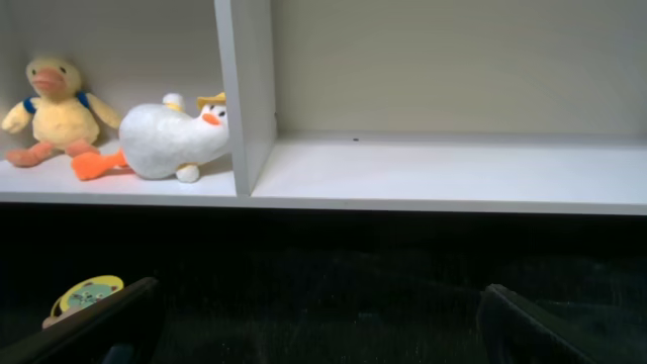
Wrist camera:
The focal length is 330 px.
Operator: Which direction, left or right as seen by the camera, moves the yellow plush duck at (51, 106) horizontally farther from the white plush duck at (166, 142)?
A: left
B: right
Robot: A
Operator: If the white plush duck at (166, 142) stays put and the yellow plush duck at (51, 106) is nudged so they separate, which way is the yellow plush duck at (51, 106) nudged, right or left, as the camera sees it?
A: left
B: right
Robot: A
